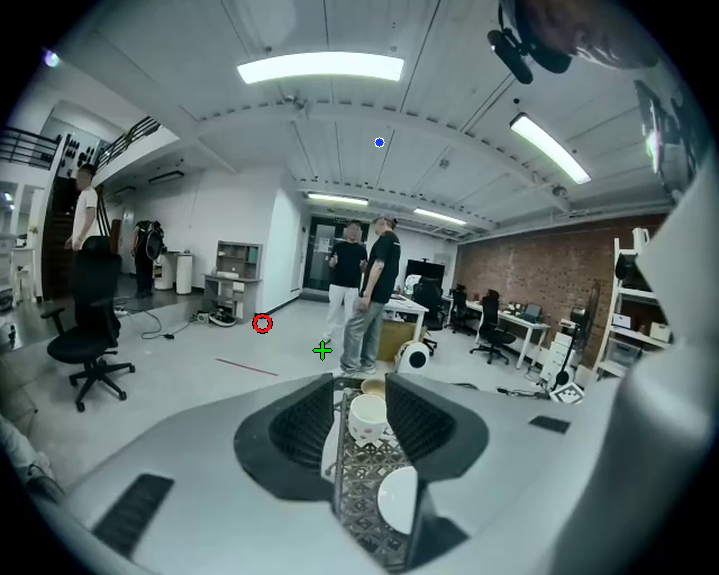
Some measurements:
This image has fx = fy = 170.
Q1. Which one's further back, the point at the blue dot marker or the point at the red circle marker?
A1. The point at the red circle marker.

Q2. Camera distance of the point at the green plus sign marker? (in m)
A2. 2.06m.

